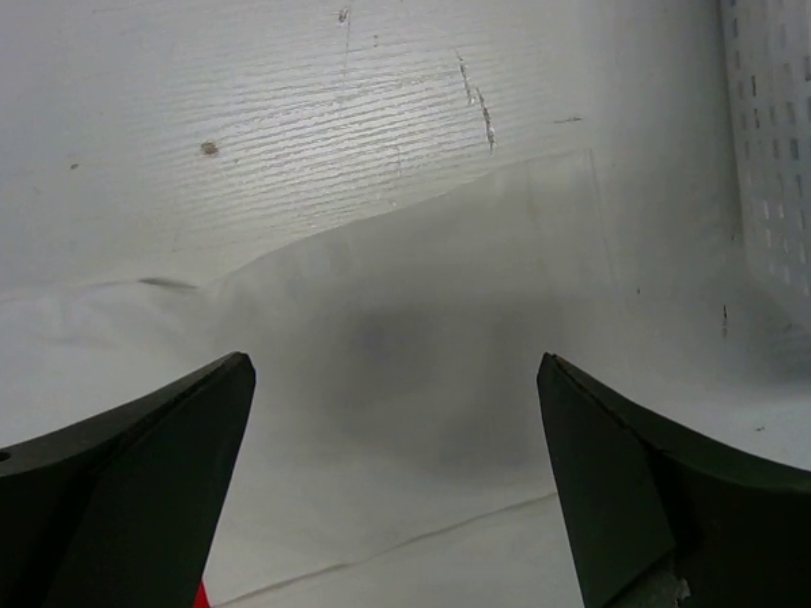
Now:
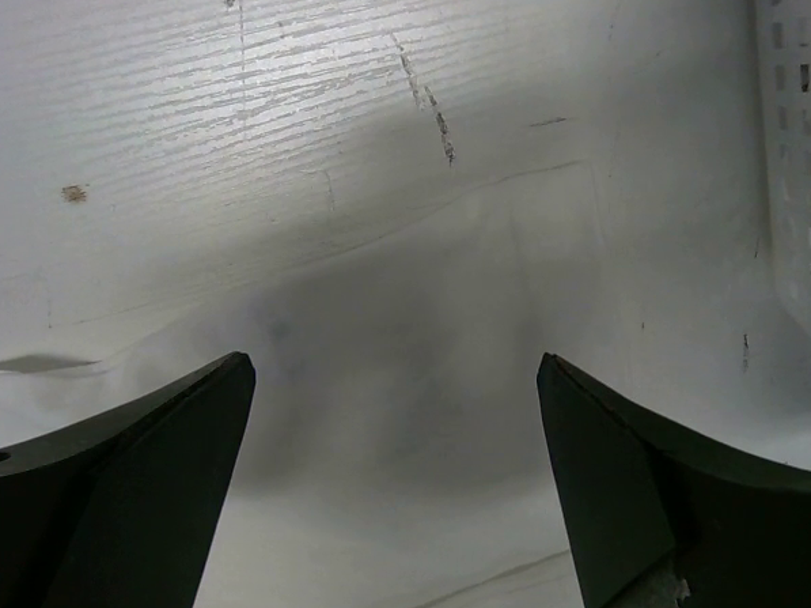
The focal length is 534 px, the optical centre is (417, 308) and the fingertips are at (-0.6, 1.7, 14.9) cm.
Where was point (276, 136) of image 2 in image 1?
[363, 117]
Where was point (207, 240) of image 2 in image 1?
[301, 192]
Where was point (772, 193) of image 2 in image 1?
[741, 186]
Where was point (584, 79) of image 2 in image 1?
[596, 89]
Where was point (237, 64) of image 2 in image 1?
[341, 63]
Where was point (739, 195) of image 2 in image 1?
[717, 189]
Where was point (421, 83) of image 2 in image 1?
[473, 85]
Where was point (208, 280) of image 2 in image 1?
[298, 224]
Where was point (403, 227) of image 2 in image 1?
[451, 194]
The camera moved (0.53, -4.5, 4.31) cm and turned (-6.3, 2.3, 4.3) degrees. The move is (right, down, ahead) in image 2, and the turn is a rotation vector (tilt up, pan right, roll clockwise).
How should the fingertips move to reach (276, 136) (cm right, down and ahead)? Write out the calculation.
Match in image 1: (363, 117)
Lens distortion: small
With the camera's turn undone = (363, 117) rotated by (6.3, -2.3, -4.3) degrees = (321, 52)
Shift in y = 52 - 136 = -84 px
Pixels from centre = 52 - 308 = -256 px
Depth = (focal length * move down - pixels from centre * move ahead) / shift = (534 * (-4.5) - (-256) * 4.31) / (-84) = (-2403 - (-1103.36)) / (-84) = -1299.64 / (-84) = 15.5 cm
Right of the camera = (x - centre x) * depth / focal length = (276 - 417) * 15.5 / 534 = -4.1 cm
Down from the camera = (y - centre y) * depth / focal length = (136 - 308) * 15.5 / 534 = -5.0 cm
Offset = (right, down, depth) - fingertips = (-4.1, -5.0, 15.5) - (-0.6, 1.7, 14.9) = (-3.5, -6.7, 0.6) cm
Between the fingers? no
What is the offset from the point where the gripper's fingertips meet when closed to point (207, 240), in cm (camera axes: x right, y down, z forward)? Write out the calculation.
Match in image 1: (301, 192)
Lens distortion: small
With the camera's turn undone = (301, 192) rotated by (6.3, -2.3, -4.3) degrees = (263, 138)
Shift in y = 138 - 240 = -102 px
Pixels from centre = 138 - 308 = -170 px
Depth = (focal length * move down - pixels from centre * move ahead) / shift = (534 * (-4.5) - (-170) * 4.31) / (-102) = (-2403 - (-732.7)) / (-102) = -1670.3 / (-102) = 16.4 cm
Right of the camera = (x - centre x) * depth / focal length = (207 - 417) * 16.4 / 534 = -6.4 cm
Down from the camera = (y - centre y) * depth / focal length = (240 - 308) * 16.4 / 534 = -2.1 cm
Offset = (right, down, depth) - fingertips = (-6.4, -2.1, 16.4) - (-0.6, 1.7, 14.9) = (-5.8, -3.8, 1.5) cm
Between the fingers? no
